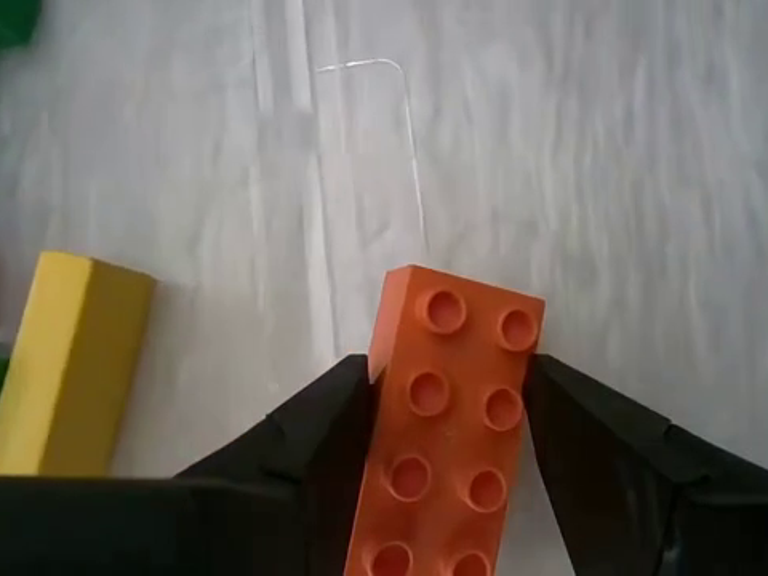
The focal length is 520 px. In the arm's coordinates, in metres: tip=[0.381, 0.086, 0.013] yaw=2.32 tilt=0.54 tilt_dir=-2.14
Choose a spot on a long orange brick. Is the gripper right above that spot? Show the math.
Long orange brick: pixel (453, 418)
Spot straight below the gripper: (433, 383)
Gap right in the picture ≈ 0.004 m
Gap up in the picture ≈ -0.006 m
Picture right, in the arm's axes = (cos(yaw), sin(yaw)) = (cos(2.32), sin(2.32)) = (-0.681, 0.732)
Picture up, in the arm's axes = (-sin(yaw), cos(yaw)) = (-0.732, -0.681)
Move = gap right * picture right + gap up * picture up = 0.004 * (-0.681, 0.732) + (-0.006) * (-0.732, -0.681) = (0.002, 0.007) m
Goal = tip + move = (0.381, 0.086) + (0.002, 0.007) = (0.383, 0.093) m
Distance to move = sqrt(0.002^2 + 0.007^2) = 0.007 m
Lined up (within 0.02 m)? 0.007 < 0.02, so yes
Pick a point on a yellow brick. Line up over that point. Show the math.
Yellow brick: pixel (66, 368)
Spot straight below the gripper: (433, 383)
Gap right in the picture ≈ -0.081 m
Gap up in the picture ≈ 0.003 m
Picture right, in the arm's axes = (cos(yaw), sin(yaw)) = (cos(2.32), sin(2.32)) = (-0.681, 0.732)
Picture up, in the arm's axes = (-sin(yaw), cos(yaw)) = (-0.732, -0.681)
Move = gap right * picture right + gap up * picture up = -0.081 * (-0.681, 0.732) + 0.003 * (-0.732, -0.681) = (0.053, -0.061) m
Goal = tip + move = (0.381, 0.086) + (0.053, -0.061) = (0.434, 0.025) m
Distance to move = sqrt(0.053^2 + (-0.061)^2) = 0.081 m
Lined up already (within 0.02 m)? 0.081 >= 0.02, so no
